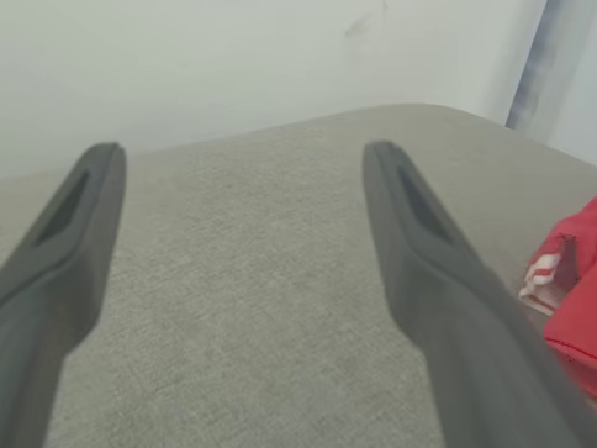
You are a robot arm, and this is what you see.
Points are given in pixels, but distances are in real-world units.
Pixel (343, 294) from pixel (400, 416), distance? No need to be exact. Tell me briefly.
That's roughly 7 cm.
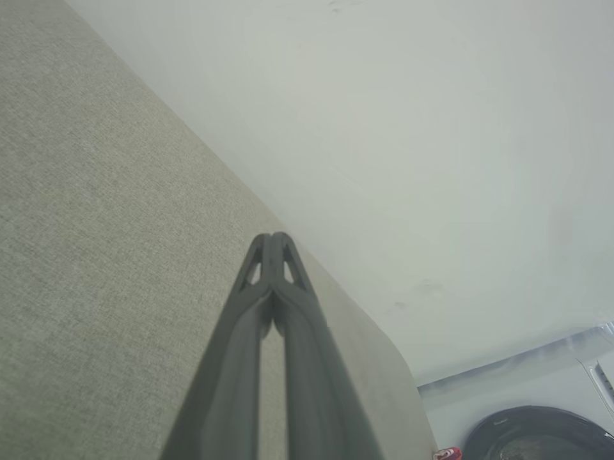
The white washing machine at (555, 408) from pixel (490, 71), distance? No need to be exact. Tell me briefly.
That's roughly 101 cm.
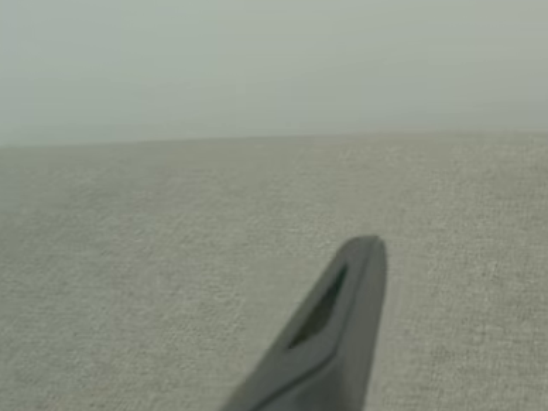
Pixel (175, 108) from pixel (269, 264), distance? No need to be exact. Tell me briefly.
That's roughly 48 cm.
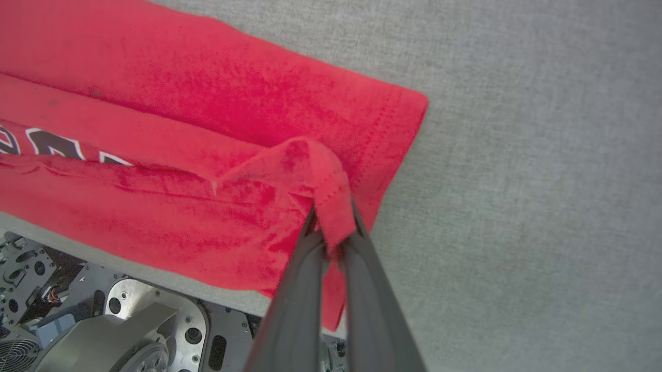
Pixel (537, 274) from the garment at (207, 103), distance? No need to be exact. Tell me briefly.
That's roughly 20 cm.
